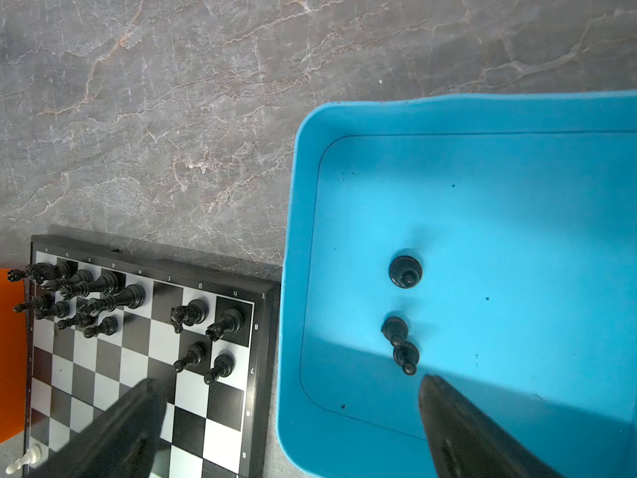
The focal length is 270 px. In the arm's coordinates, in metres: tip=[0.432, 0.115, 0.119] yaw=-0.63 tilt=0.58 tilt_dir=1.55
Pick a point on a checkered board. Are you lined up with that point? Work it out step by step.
Checkered board: pixel (82, 372)
Where the gripper would land: (337, 313)
Gap right in the image ≈ -0.247 m
Gap up in the image ≈ -0.074 m
Image right, in the arm's axes = (cos(yaw), sin(yaw)) = (cos(-0.63), sin(-0.63)) = (0.808, -0.589)
Image up, in the arm's axes = (-sin(yaw), cos(yaw)) = (0.589, 0.808)
Move = gap right × image right + gap up × image up = -0.247 × (0.808, -0.589) + (-0.074) × (0.589, 0.808) = (-0.243, 0.086) m
Goal = tip + move = (0.432, 0.115) + (-0.243, 0.086) = (0.189, 0.201) m
Distance to move = √((-0.243)² + 0.086²) = 0.258 m
Lined up (within 0.02 m)? 0.258 ≥ 0.02, so no
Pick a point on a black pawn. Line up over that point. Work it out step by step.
Black pawn: pixel (223, 362)
Where the gripper would land: (337, 313)
Gap right in the image ≈ -0.083 m
Gap up in the image ≈ -0.038 m
Image right, in the arm's axes = (cos(yaw), sin(yaw)) = (cos(-0.63), sin(-0.63)) = (0.808, -0.589)
Image up, in the arm's axes = (-sin(yaw), cos(yaw)) = (0.589, 0.808)
Move = gap right × image right + gap up × image up = -0.083 × (0.808, -0.589) + (-0.038) × (0.589, 0.808) = (-0.089, 0.018) m
Goal = tip + move = (0.432, 0.115) + (-0.089, 0.018) = (0.343, 0.133) m
Distance to move = √((-0.089)² + 0.018²) = 0.091 m
Lined up before moving (within 0.02 m)? 0.091 ≥ 0.02, so no
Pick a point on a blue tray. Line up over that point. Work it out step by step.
Blue tray: pixel (523, 191)
Where the gripper would land: (337, 313)
Gap right in the image ≈ 0.106 m
Gap up in the image ≈ 0.075 m
Image right, in the arm's axes = (cos(yaw), sin(yaw)) = (cos(-0.63), sin(-0.63)) = (0.808, -0.589)
Image up, in the arm's axes = (-sin(yaw), cos(yaw)) = (0.589, 0.808)
Move = gap right × image right + gap up × image up = 0.106 × (0.808, -0.589) + 0.075 × (0.589, 0.808) = (0.130, -0.002) m
Goal = tip + move = (0.432, 0.115) + (0.130, -0.002) = (0.562, 0.113) m
Distance to move = √(0.130² + (-0.002)²) = 0.130 m
Lined up before moving (within 0.02 m)? 0.130 ≥ 0.02, so no
